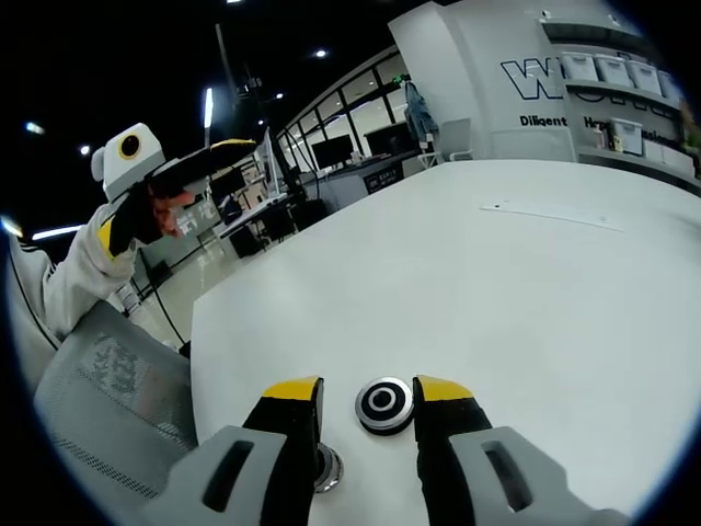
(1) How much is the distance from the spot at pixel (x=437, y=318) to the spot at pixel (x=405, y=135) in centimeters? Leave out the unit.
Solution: 267.6
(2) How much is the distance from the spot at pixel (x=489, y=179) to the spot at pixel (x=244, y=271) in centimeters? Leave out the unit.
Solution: 71.8
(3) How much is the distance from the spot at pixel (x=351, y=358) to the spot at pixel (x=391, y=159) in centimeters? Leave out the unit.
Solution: 227.1
